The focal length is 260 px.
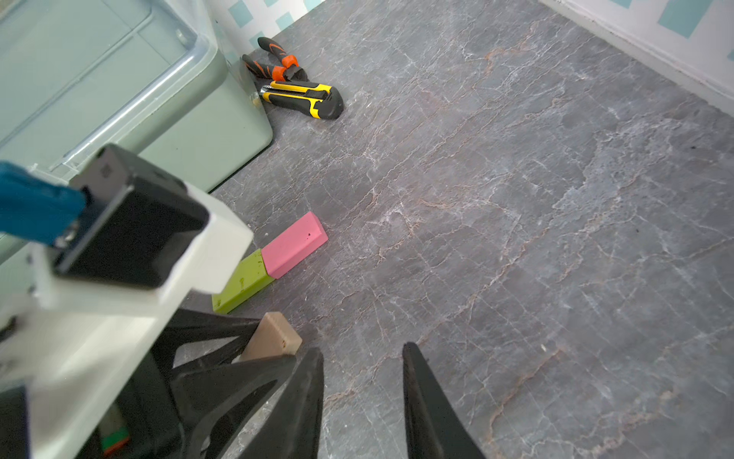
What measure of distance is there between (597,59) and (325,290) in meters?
0.290

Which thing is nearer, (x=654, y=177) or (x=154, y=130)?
(x=654, y=177)

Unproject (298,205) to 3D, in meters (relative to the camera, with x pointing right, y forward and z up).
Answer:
(-0.065, 0.269, 0.016)

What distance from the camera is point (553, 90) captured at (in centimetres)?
21.6

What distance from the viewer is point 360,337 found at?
0.193 m

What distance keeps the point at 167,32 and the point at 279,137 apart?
0.442 ft

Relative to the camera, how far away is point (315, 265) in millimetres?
233

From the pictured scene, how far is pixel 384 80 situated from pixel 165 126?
231mm

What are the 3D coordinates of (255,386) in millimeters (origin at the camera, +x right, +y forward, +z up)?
(-60, 146, -87)

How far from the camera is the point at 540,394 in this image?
145mm

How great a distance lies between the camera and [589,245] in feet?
0.538

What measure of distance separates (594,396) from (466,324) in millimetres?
68

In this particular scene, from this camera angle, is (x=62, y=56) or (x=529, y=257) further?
(x=62, y=56)

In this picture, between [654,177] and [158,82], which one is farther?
[158,82]

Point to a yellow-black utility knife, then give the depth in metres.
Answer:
(302,98), 0.316 metres

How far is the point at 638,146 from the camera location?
17.6 cm

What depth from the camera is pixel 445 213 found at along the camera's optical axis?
20.8cm

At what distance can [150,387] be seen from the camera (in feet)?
0.350
